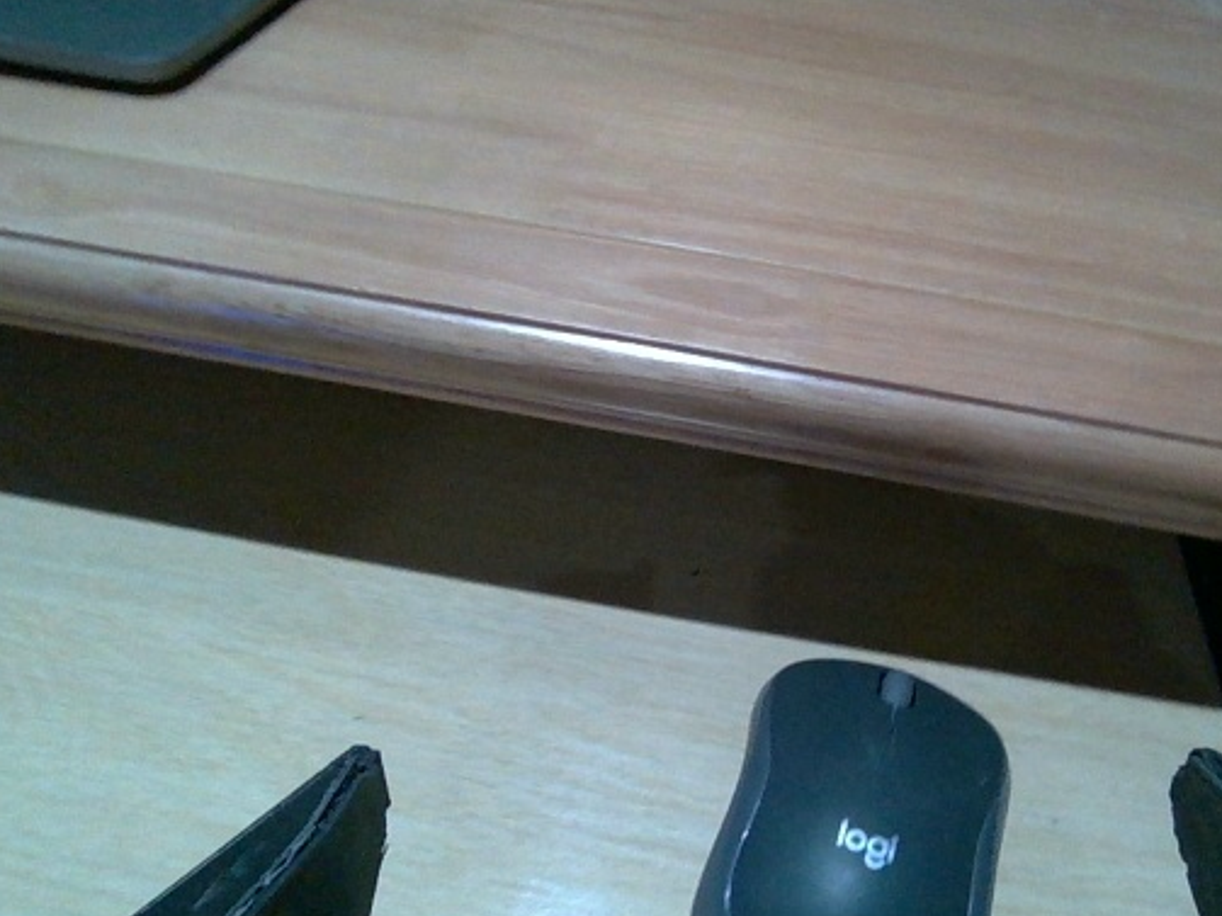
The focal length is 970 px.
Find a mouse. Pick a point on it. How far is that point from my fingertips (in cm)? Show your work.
Where the fingertips would meet: pixel (769, 785), depth ≈ 10.0 cm
Mouse: pixel (856, 866), depth ≈ 17.6 cm
Forward = object depth − fingertip depth = 17.6 − 10.0 = 7.6 cm
Right of the fingertips ≈ 2.2 cm
Down from the fingertips ≈ 3.2 cm
Total distance = √(forward² + right² + down²) = √(7.6² + 2.2² + 3.2²) = 8.5 cm
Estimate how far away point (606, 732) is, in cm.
23.1
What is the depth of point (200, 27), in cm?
29.6
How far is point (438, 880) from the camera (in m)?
0.201
